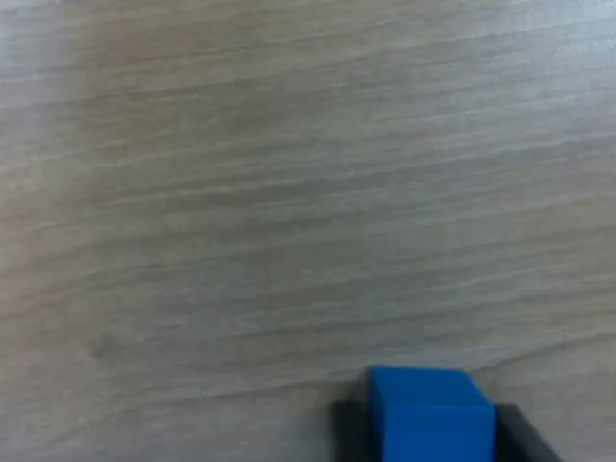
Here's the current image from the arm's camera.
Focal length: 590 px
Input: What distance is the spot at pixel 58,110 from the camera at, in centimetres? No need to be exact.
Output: 15 centimetres.
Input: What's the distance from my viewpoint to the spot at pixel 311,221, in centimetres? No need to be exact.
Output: 15 centimetres.
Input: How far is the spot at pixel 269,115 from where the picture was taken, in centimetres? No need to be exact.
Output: 15 centimetres.
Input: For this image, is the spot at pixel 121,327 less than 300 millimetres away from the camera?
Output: Yes.
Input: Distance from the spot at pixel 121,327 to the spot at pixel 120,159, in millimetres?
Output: 44 millimetres.
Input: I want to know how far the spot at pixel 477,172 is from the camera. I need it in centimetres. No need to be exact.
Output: 15 centimetres.
